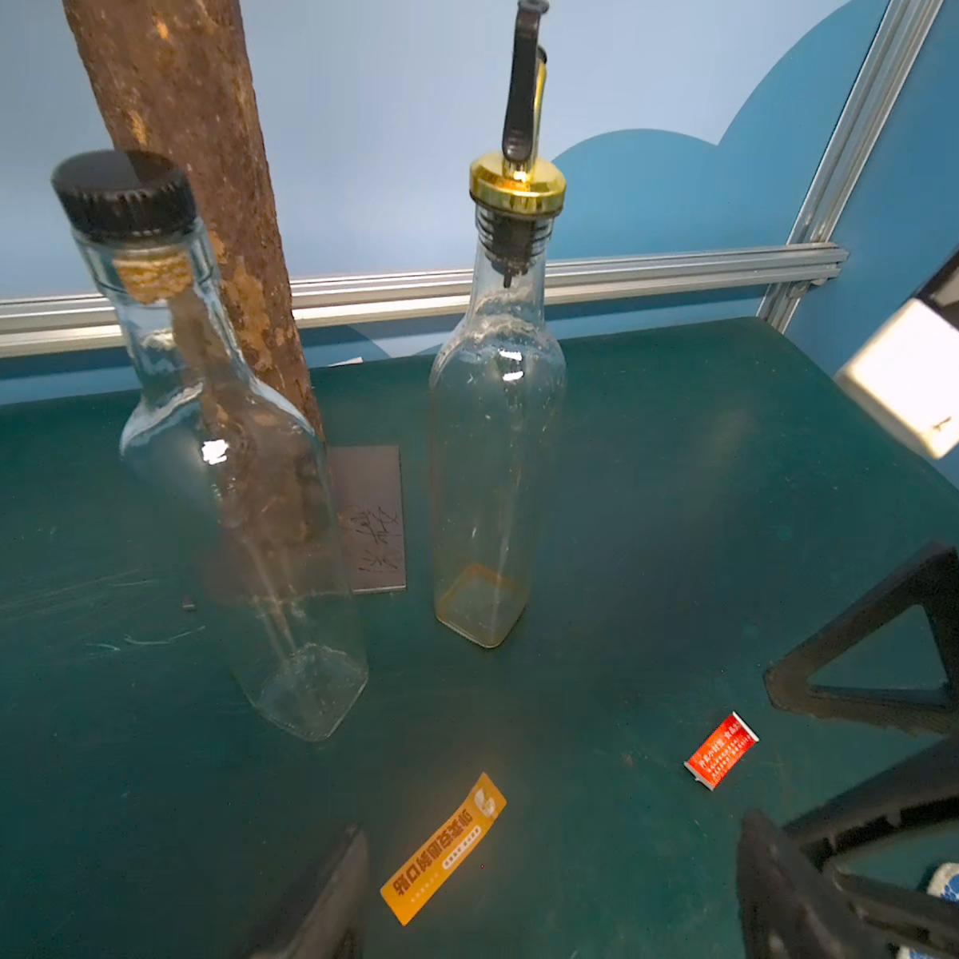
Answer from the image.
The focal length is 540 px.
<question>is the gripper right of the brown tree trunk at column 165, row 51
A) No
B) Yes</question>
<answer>B)</answer>
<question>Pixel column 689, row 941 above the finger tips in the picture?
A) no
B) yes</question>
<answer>A)</answer>
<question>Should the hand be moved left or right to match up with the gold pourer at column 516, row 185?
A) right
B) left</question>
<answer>B)</answer>
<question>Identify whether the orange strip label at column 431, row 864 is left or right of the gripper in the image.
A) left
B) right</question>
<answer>A)</answer>
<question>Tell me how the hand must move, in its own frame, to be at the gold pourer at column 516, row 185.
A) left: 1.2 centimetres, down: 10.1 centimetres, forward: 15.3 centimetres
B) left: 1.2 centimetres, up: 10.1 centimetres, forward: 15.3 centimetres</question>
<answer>B)</answer>
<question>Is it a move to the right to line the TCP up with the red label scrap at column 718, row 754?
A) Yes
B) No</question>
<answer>A)</answer>
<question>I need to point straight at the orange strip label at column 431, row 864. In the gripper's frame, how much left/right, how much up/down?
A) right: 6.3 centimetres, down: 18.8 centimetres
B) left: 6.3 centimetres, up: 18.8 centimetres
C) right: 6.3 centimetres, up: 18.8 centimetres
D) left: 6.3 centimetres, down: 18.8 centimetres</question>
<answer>D)</answer>
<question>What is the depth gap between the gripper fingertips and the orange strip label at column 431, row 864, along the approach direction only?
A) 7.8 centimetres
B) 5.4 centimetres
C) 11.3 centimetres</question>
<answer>C)</answer>
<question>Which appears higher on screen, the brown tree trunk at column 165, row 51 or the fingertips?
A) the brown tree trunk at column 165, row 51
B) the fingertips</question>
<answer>A)</answer>
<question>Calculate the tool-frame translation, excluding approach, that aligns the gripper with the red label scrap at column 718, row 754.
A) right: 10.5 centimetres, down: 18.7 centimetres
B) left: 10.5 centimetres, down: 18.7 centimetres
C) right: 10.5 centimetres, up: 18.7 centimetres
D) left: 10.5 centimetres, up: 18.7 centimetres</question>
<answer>A)</answer>
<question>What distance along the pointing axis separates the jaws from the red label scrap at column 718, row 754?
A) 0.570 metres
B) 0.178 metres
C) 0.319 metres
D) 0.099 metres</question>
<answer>B)</answer>
